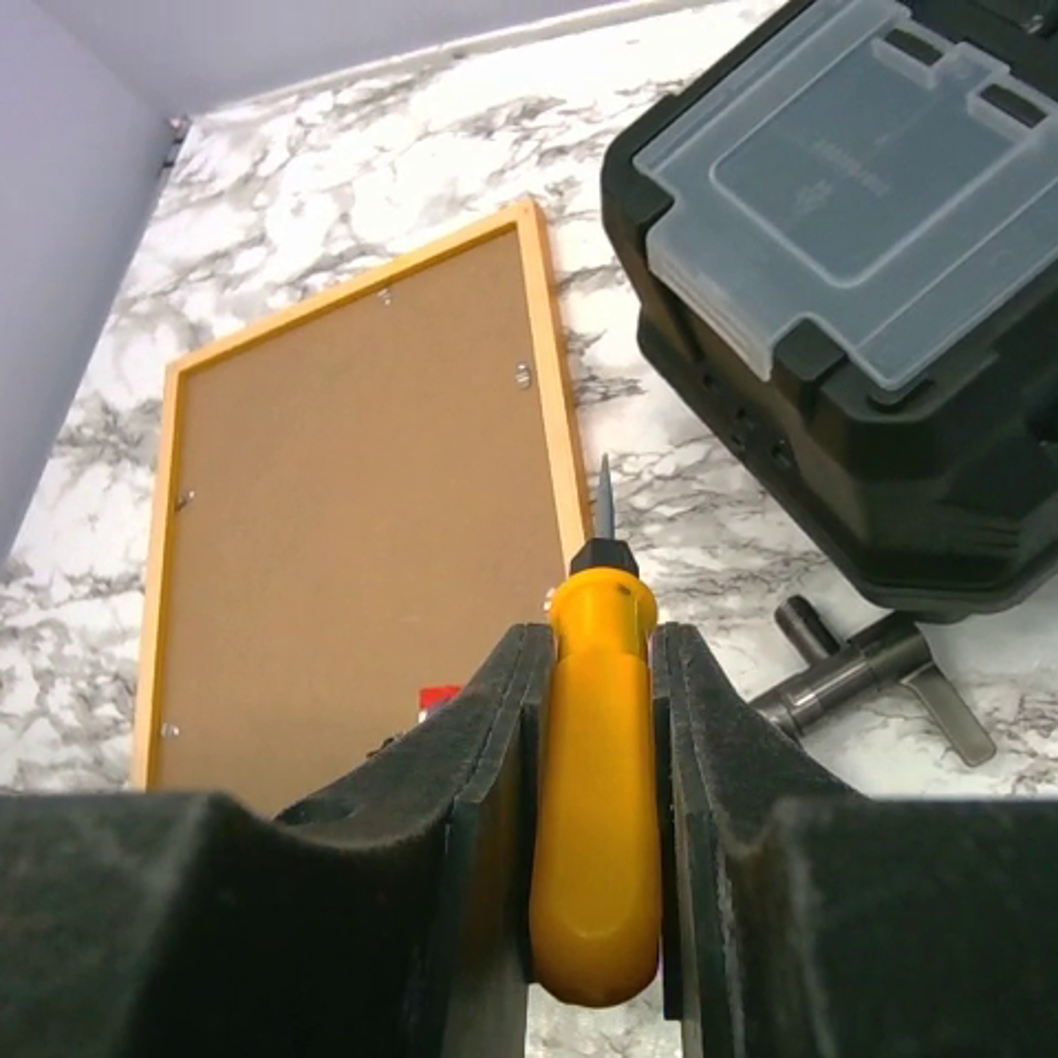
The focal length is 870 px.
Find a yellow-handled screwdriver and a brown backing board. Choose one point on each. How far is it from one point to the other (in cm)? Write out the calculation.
Yellow-handled screwdriver: at (598, 880), depth ≈ 9.2 cm
Brown backing board: at (371, 505), depth ≈ 56.6 cm
Gap across the image ≈ 18.3 cm
Depth gap = 56.6 - 9.2 = 47.4 cm
Total distance = √(gap across the image² + depth gap²) = √(18.3² + 47.4²) = 50.8 cm
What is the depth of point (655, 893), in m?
0.09
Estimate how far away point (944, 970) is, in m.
0.03
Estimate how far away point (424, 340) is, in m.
0.60
